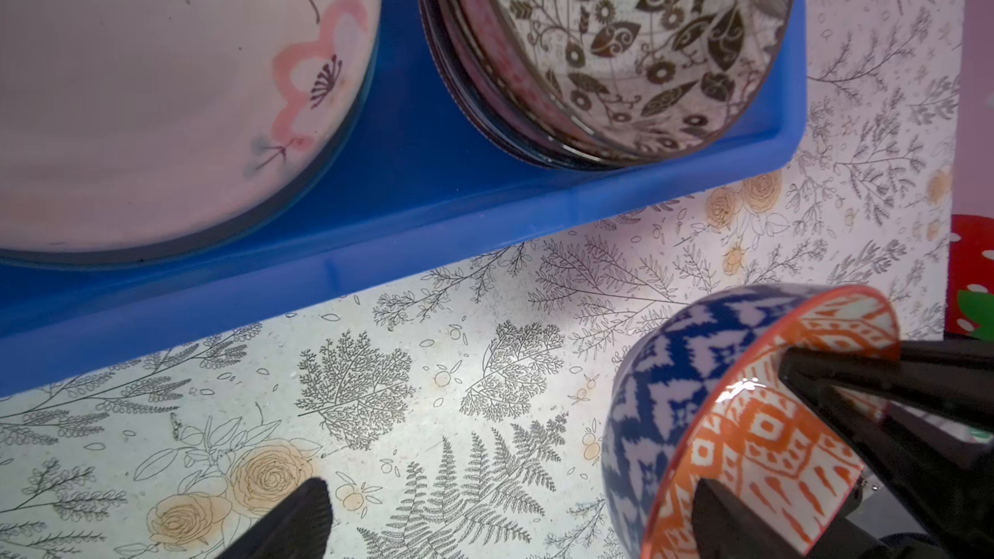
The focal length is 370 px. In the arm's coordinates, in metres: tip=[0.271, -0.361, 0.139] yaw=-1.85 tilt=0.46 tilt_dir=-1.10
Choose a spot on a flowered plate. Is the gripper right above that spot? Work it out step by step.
Flowered plate: at (138, 79)
Where the gripper would land: (431, 344)
Offset right in the picture ≈ -0.102 m
Offset up in the picture ≈ 0.111 m
Picture right, in the arm's axes = (cos(yaw), sin(yaw)) = (cos(-1.85), sin(-1.85)) = (-0.276, -0.961)
Picture up, in the arm's axes = (-sin(yaw), cos(yaw)) = (0.961, -0.276)
Move = offset right × picture right + offset up × picture up = -0.102 × (-0.276, -0.961) + 0.111 × (0.961, -0.276) = (0.135, 0.067) m
Target = tip + move = (0.271, -0.361) + (0.135, 0.067) = (0.406, -0.294) m
Length of the move = √(0.135² + 0.067²) = 0.151 m
Lined up (within 0.02 m)? 0.151 ≥ 0.02, so no
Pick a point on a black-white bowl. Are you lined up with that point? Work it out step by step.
Black-white bowl: at (631, 38)
Where the gripper would land: (431, 344)
Offset right in the picture ≈ 0.070 m
Offset up in the picture ≈ 0.132 m
Picture right, in the arm's axes = (cos(yaw), sin(yaw)) = (cos(-1.85), sin(-1.85)) = (-0.276, -0.961)
Picture up, in the arm's axes = (-sin(yaw), cos(yaw)) = (0.961, -0.276)
Move = offset right × picture right + offset up × picture up = 0.070 × (-0.276, -0.961) + 0.132 × (0.961, -0.276) = (0.108, -0.104) m
Target = tip + move = (0.271, -0.361) + (0.108, -0.104) = (0.379, -0.465) m
Length of the move = √(0.108² + (-0.104)²) = 0.150 m
Lined up (within 0.02 m)? 0.150 ≥ 0.02, so no
